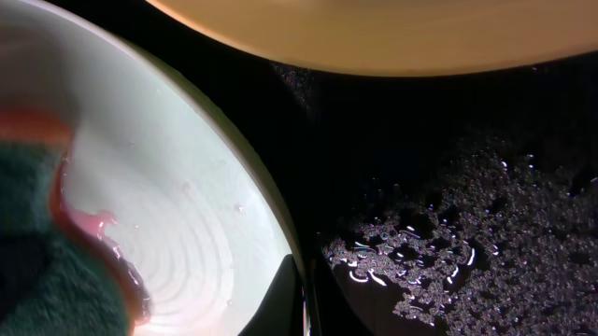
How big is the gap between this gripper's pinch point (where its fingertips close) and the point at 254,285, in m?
0.021

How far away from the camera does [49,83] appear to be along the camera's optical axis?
0.324 ft

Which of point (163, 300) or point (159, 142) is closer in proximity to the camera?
point (159, 142)

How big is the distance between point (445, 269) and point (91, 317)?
143 mm

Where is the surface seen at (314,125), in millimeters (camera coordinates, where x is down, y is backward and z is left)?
(-12, -87, -5)

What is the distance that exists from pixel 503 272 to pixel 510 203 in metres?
0.023

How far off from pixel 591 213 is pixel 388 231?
49 mm

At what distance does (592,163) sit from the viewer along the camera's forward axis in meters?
0.071

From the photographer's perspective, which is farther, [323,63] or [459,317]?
[459,317]

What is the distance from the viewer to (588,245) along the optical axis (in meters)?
0.077

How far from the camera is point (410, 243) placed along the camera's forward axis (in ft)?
0.303

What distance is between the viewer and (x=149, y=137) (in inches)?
3.87

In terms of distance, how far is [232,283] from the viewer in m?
0.111

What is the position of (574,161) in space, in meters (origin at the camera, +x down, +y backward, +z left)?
(-0.001, -0.071, -0.066)

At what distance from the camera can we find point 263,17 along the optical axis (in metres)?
0.076

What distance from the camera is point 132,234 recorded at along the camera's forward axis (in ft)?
0.390

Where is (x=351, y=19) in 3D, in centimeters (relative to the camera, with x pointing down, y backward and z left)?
(-3.4, -7.0, -1.3)

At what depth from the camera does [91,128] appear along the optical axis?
0.342 ft

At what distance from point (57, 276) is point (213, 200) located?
0.263 feet

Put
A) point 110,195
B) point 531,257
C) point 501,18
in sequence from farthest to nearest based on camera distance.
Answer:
point 110,195
point 531,257
point 501,18

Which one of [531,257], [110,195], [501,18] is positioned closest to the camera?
[501,18]

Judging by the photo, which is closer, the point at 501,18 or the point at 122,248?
the point at 501,18

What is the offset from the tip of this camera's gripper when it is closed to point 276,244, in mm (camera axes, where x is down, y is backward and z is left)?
(-10, -3, 6)

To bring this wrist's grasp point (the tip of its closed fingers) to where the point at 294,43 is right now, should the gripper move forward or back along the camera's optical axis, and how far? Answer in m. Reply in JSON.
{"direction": "back", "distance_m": 0.021}

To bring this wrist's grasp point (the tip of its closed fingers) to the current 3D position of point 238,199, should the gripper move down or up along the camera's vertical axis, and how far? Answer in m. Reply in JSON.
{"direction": "up", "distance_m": 0.024}
